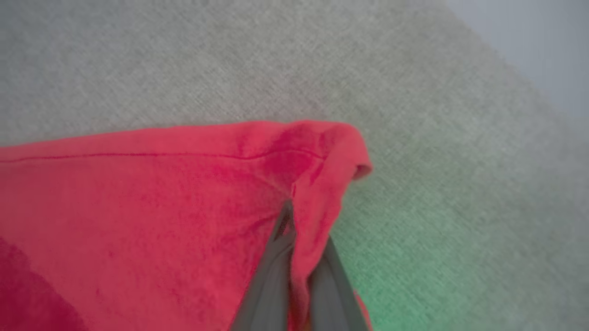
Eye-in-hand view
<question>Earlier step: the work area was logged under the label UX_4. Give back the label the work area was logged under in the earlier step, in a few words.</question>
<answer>UX_4</answer>
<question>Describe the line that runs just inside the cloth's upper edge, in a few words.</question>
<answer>a stitched hem seam</answer>
<question>Estimate the camera's range to the point at [192, 61]. Measure in cm. Leave out the unit.</question>
<answer>11.9</answer>
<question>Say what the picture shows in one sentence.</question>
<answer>A gripper's dark fingers are at a folded corner of a red cloth lying on a grey textured surface.</answer>
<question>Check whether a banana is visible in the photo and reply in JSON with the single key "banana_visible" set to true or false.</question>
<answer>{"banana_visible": false}</answer>
